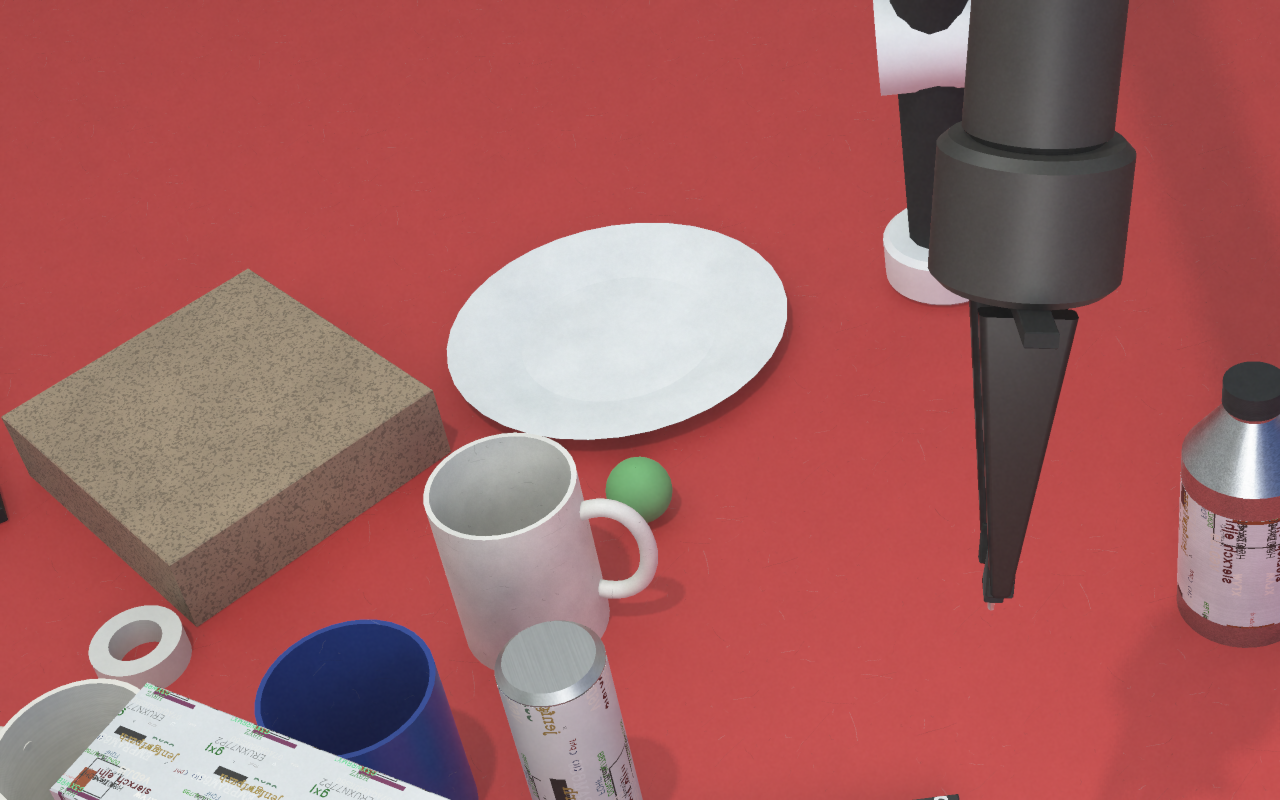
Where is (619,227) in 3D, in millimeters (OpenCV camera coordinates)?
(-15, -122, 1360)

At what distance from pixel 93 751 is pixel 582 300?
0.620 m

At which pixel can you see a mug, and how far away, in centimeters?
(530, 557), 101.1 centimeters

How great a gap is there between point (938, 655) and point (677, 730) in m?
0.146

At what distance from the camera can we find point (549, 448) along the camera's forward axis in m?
1.054

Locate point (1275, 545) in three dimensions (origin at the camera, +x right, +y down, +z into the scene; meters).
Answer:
(0.317, 0.073, 0.955)

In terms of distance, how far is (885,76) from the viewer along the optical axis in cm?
115.7

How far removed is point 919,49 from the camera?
114.5 centimetres

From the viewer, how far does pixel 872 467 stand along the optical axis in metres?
1.153

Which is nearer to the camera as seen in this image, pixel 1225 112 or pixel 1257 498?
pixel 1257 498

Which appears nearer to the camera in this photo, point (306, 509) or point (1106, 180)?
point (1106, 180)

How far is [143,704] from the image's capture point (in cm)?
77.8

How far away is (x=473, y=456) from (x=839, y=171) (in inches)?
17.88

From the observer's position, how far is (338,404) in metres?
1.193

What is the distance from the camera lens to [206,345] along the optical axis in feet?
4.144

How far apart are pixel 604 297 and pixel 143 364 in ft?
1.020

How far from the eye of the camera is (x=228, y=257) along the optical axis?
1437 mm

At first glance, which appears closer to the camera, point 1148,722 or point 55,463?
point 1148,722
